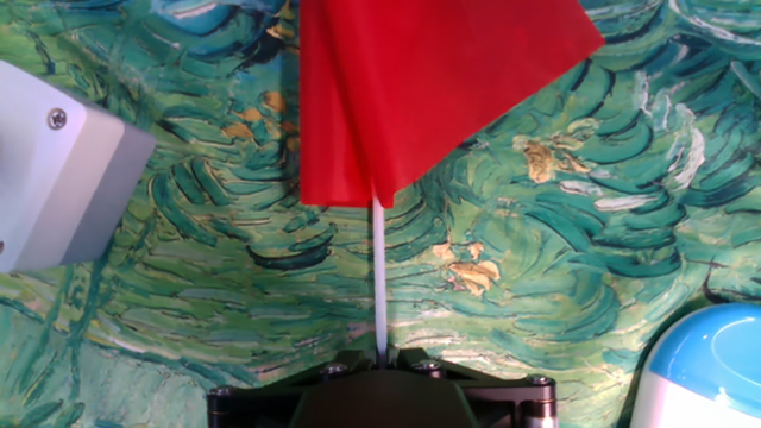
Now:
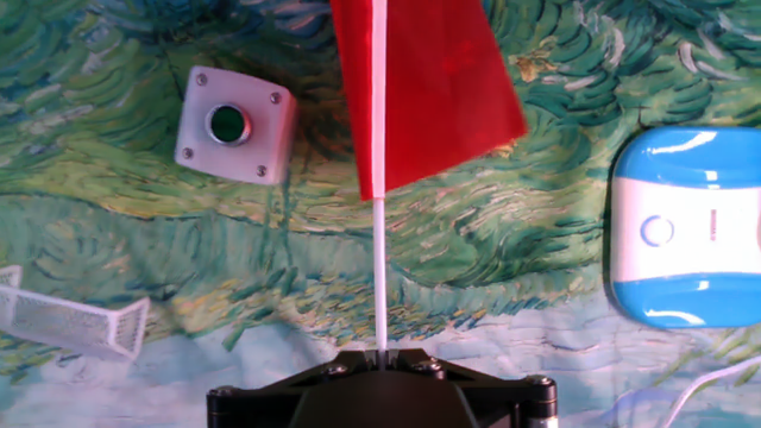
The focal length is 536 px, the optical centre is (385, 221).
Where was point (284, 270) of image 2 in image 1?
[60, 405]
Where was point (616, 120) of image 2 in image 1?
[669, 277]
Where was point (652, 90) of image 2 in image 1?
[736, 240]
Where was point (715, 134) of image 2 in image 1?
out of view
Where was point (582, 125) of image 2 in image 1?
[611, 272]
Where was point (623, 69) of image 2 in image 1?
[695, 196]
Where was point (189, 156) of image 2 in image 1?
out of view
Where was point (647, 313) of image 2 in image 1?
out of view
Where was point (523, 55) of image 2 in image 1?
[538, 139]
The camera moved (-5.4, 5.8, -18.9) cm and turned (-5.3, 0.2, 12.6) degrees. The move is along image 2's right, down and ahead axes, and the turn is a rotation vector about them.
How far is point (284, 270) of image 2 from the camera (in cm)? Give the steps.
Same point in image 1: (60, 405)
Lens distortion: small
With the camera's turn undone = (60, 405) rotated by (5.3, -0.2, -12.6) degrees = (109, 416)
Parallax in x = 109 − 284 = -175 px
Pixels from centre = 109 − 385 = -276 px
Depth = (focal length × move right − pixels from centre × move ahead) ÷ parallax = (536 × (-5.4) − (-276) × (-18.9)) ÷ (-175) = (-2894.4 − 5216.4) ÷ (-175) = -8110.8 ÷ (-175) = 46.3 cm
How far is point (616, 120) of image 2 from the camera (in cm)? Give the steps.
Same point in image 1: (669, 277)
Lens distortion: small
With the camera's turn undone = (669, 277) rotated by (5.3, -0.2, -12.6) degrees = (667, 165)
Parallax in x = 667 − 616 = 51 px
Pixels from centre = 667 − 385 = 282 px
Depth = (focal length × move right − pixels from centre × move ahead) ÷ parallax = (536 × (-5.4) − 282 × (-18.9)) ÷ 51 = (-2894.4 − (-5329.8)) ÷ 51 = 2435.4 ÷ 51 = 47.8 cm
